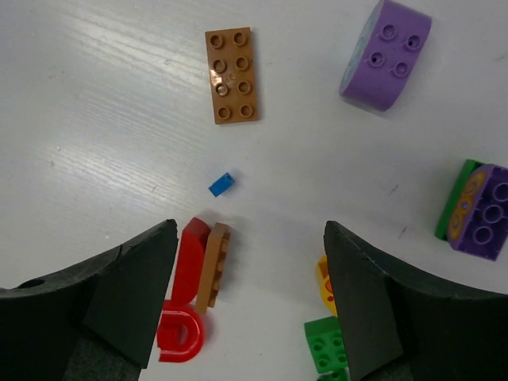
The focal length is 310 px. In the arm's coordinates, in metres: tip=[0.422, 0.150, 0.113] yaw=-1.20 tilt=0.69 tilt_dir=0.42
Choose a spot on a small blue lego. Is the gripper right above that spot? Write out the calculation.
Small blue lego: pixel (225, 182)
Spot straight below the gripper: (260, 188)
Gap right in the image ~ -0.026 m
Gap up in the image ~ 0.007 m
Image right, in the arm's axes = (cos(yaw), sin(yaw)) = (cos(-1.20), sin(-1.20)) = (0.362, -0.932)
Image up, in the arm's axes = (-sin(yaw), cos(yaw)) = (0.932, 0.362)
Move = gap right * image right + gap up * image up = -0.026 * (0.362, -0.932) + 0.007 * (0.932, 0.362) = (-0.003, 0.027) m
New position = tip + move = (0.422, 0.150) + (-0.003, 0.027) = (0.419, 0.177) m
Length of the move = sqrt((-0.003)**2 + 0.027**2) = 0.027 m
Lined up (within 0.02 m)? 0.027 >= 0.02, so no
